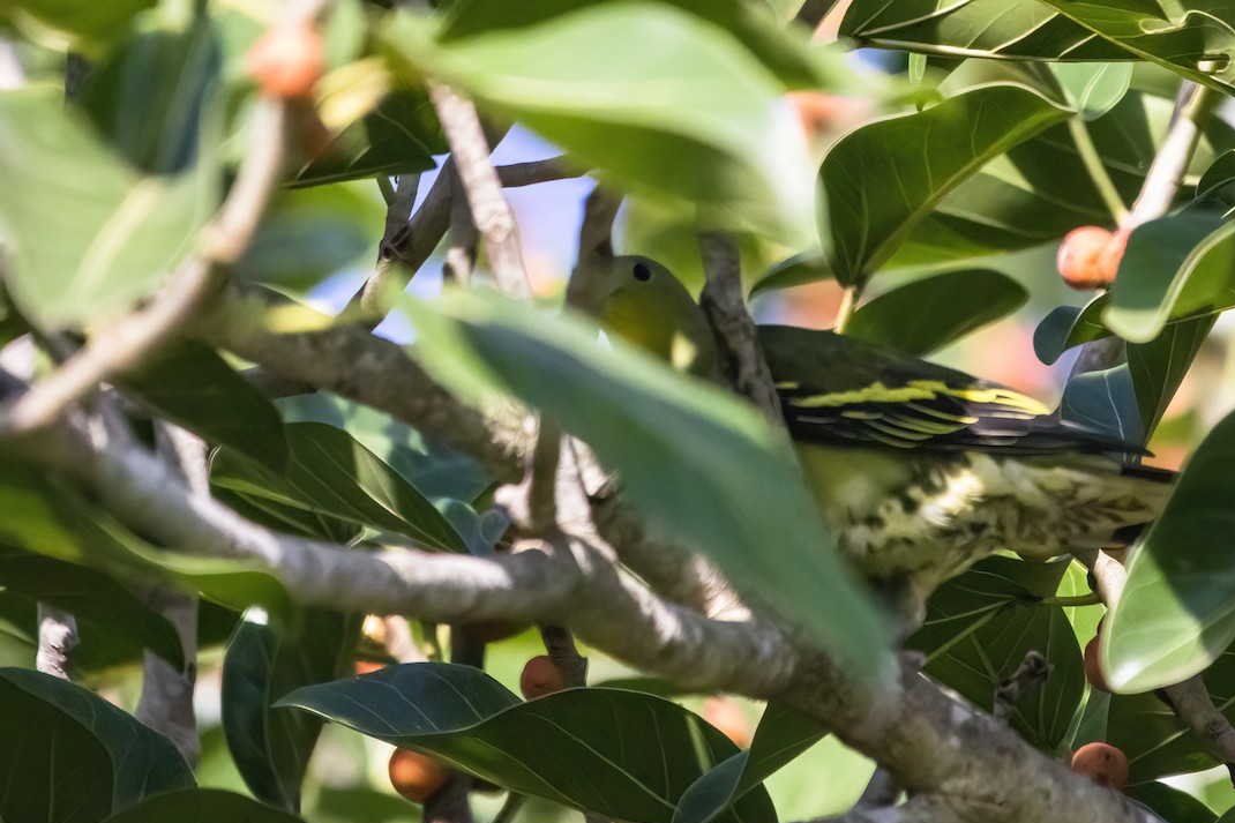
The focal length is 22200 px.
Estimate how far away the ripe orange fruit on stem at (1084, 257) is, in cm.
713.5
